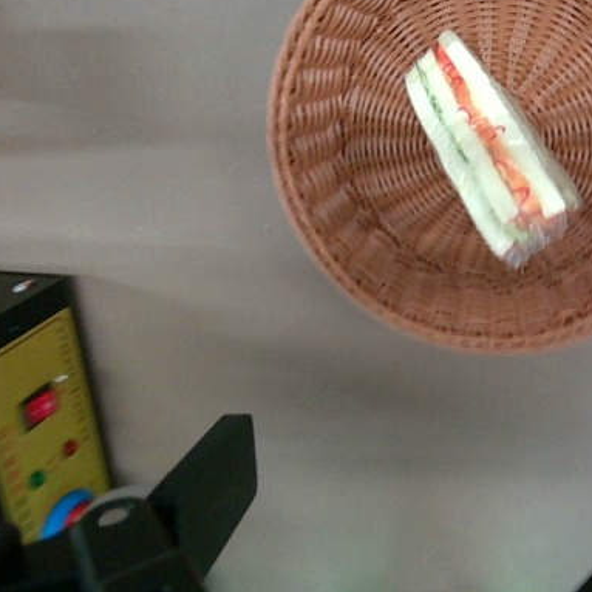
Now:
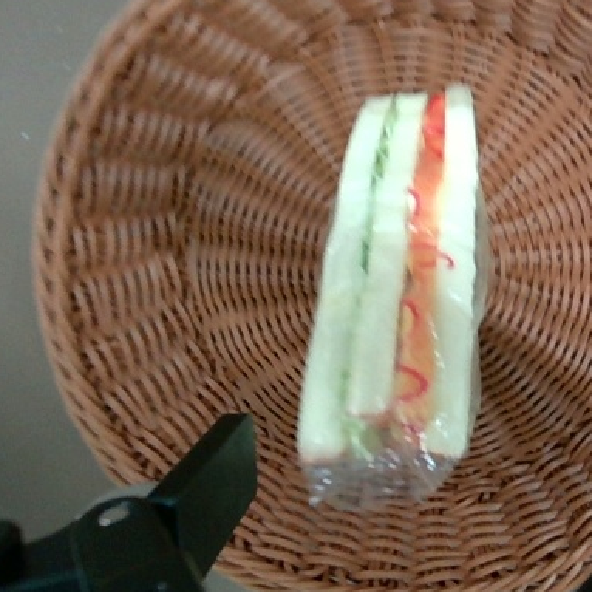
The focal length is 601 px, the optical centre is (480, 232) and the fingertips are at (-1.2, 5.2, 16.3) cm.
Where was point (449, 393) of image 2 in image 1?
[540, 185]
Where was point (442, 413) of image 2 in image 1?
[543, 195]
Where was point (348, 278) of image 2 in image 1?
[463, 170]
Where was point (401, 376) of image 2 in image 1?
[516, 194]
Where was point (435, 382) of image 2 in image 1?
[531, 185]
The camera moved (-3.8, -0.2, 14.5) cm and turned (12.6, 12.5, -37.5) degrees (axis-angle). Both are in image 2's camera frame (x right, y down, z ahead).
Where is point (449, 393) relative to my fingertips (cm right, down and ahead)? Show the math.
Same point in image 1: (540, 185)
Lens distortion: small
Without the rotation = (540, 185) rotated by (-12.6, -12.5, 37.5) degrees = (391, 314)
Shift in y = 314 - 393 = -79 px
Pixels from centre = 314 - 232 = 82 px
Depth = (focal length · move down - pixels from centre · move ahead) / shift = (601 · (-0.2) - 82 · 14.5) / (-79) = (-120.2 - 1189) / (-79) = -1309.2 / (-79) = 16.6 cm
Right of the camera = (x - centre x) · depth / focal length = (449 - 480) · 16.6 / 601 = -0.9 cm
Down from the camera = (y - centre y) · depth / focal length = (393 - 232) · 16.6 / 601 = 4.4 cm
From the fingertips = (right, down, depth) - fingertips = (-0.9, 4.4, 16.6) - (-1.2, 5.2, 16.3) = (0.3, -0.8, 0.3) cm
Would the fingertips close on that exact spot? yes
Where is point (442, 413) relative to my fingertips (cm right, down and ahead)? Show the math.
Same point in image 1: (543, 195)
Lens distortion: small
Without the rotation = (543, 195) rotated by (-12.6, -12.5, 37.5) degrees = (387, 324)
Shift in y = 324 - 413 = -89 px
Pixels from centre = 324 - 232 = 92 px
Depth = (focal length · move down - pixels from centre · move ahead) / shift = (601 · (-0.2) - 92 · 14.5) / (-89) = (-120.2 - 1334) / (-89) = -1454.2 / (-89) = 16.3 cm
Right of the camera = (x - centre x) · depth / focal length = (442 - 480) · 16.3 / 601 = -1.0 cm
Down from the camera = (y - centre y) · depth / focal length = (413 - 232) · 16.3 / 601 = 4.9 cm
From the fingertips = (right, down, depth) - fingertips = (-1.0, 4.9, 16.3) - (-1.2, 5.2, 16.3) = (0.2, -0.3, 0.0) cm
Would the fingertips close on that exact spot? yes
